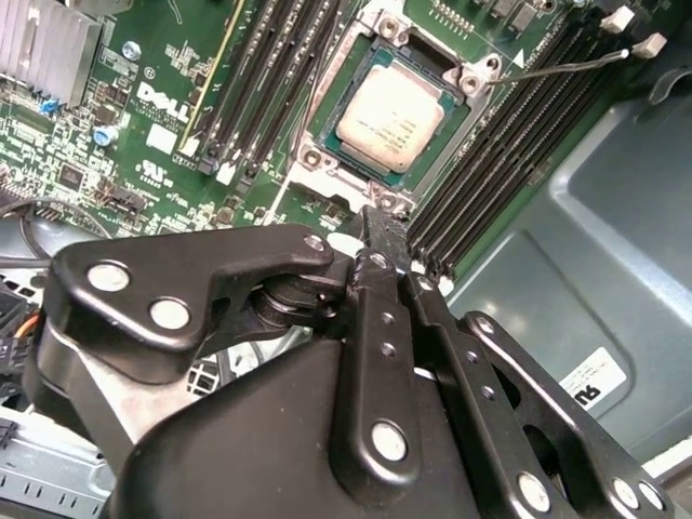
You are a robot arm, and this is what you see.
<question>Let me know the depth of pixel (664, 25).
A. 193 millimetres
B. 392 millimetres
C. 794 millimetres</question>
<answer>A. 193 millimetres</answer>
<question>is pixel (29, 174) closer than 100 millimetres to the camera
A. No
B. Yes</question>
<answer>A. No</answer>
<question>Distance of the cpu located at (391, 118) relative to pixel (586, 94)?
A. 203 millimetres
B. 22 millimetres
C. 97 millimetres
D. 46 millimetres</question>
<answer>C. 97 millimetres</answer>
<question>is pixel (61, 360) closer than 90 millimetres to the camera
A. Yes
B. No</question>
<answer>A. Yes</answer>
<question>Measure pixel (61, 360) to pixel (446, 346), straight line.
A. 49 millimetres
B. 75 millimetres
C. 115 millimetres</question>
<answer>B. 75 millimetres</answer>
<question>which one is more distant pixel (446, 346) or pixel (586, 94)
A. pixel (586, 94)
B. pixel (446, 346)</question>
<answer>A. pixel (586, 94)</answer>
